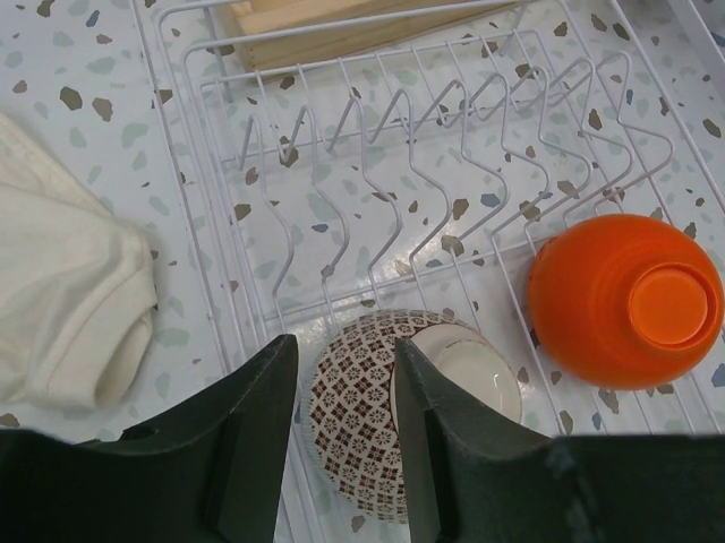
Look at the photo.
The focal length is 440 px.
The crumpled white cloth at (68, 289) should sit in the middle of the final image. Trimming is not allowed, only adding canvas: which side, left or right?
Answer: left
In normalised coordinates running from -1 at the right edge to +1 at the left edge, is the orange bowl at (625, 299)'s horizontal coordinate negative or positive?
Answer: negative
